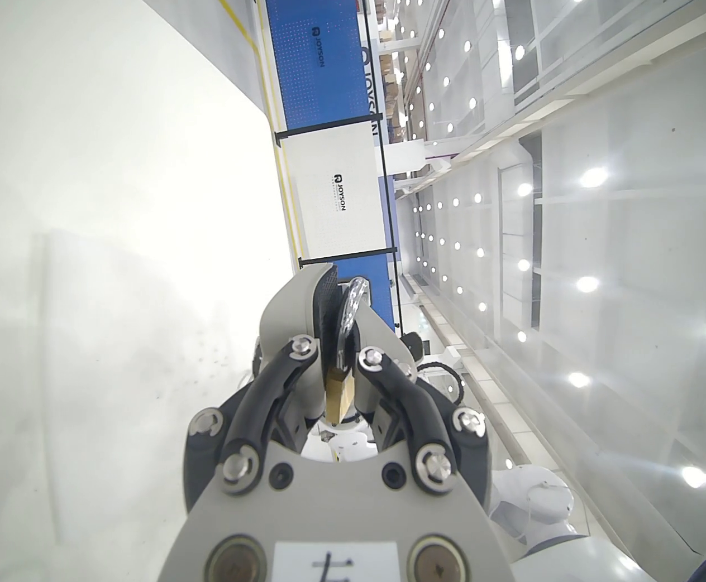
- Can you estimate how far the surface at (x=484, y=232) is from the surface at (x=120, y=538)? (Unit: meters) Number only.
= 5.94
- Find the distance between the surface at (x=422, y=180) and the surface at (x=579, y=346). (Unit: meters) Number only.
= 4.41
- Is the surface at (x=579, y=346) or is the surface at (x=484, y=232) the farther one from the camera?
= surface at (x=484, y=232)
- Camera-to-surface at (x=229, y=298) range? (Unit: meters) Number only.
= 0.37
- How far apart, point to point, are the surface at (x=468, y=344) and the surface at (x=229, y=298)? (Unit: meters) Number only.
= 6.39
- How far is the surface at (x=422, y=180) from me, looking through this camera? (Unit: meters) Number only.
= 6.13
